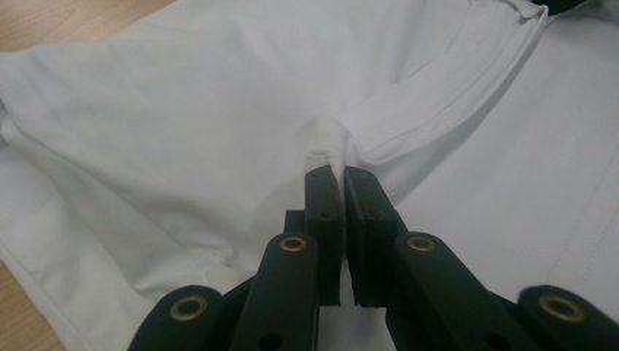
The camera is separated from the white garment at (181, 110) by 12cm.
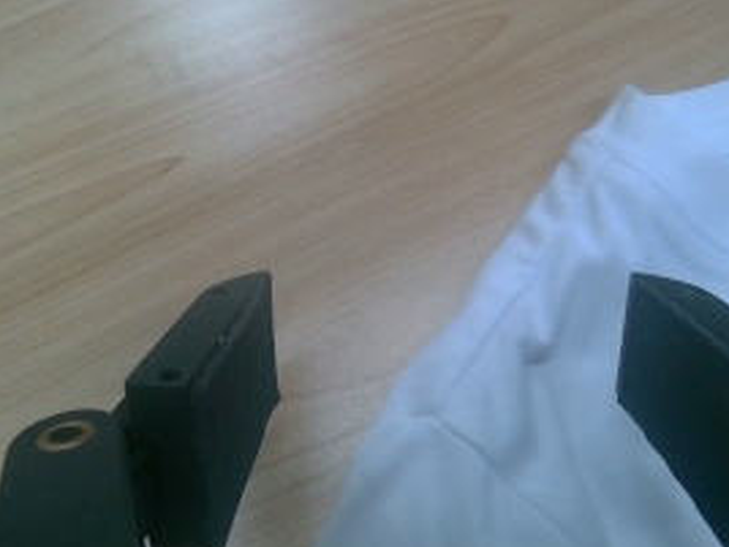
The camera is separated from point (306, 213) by 14cm.
